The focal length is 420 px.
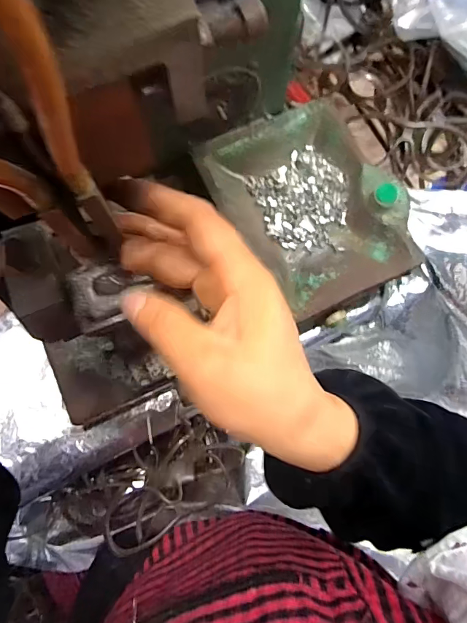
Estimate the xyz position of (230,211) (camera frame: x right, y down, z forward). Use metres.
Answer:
(-0.003, -0.099, 0.414)

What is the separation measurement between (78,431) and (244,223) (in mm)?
274

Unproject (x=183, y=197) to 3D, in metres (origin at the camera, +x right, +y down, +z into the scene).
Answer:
(-0.023, -0.053, 0.194)

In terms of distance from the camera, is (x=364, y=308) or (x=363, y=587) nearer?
(x=363, y=587)

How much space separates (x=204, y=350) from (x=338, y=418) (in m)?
0.084

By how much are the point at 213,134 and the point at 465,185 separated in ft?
1.024

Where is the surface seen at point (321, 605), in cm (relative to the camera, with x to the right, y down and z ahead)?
(5.3, 17.8, 25.2)

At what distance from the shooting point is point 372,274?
0.394m

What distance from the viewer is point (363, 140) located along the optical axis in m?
0.535

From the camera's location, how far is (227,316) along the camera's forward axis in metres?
0.190

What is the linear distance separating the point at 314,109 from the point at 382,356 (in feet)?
1.000

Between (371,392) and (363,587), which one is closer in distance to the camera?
(371,392)

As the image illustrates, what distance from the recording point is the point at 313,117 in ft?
1.411

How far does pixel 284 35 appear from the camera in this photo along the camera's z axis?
0.337 meters

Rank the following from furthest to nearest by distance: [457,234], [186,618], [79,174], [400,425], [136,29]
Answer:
[457,234] > [186,618] > [400,425] > [79,174] > [136,29]

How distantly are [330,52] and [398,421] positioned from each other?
481mm

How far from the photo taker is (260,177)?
0.426 m

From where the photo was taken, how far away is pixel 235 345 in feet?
0.593

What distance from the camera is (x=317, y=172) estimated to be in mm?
421

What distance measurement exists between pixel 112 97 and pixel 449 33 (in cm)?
42.9

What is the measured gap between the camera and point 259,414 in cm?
18.9

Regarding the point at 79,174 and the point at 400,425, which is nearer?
the point at 79,174

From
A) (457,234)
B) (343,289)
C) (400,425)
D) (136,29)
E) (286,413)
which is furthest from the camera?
(457,234)
